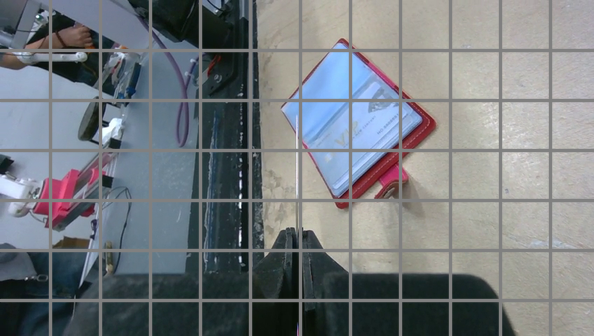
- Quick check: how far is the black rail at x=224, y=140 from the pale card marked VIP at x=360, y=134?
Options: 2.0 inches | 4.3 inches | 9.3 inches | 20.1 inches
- 9.3 inches
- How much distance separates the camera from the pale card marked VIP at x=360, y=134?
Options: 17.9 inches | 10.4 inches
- 10.4 inches
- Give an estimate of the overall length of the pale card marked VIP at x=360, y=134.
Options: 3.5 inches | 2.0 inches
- 3.5 inches
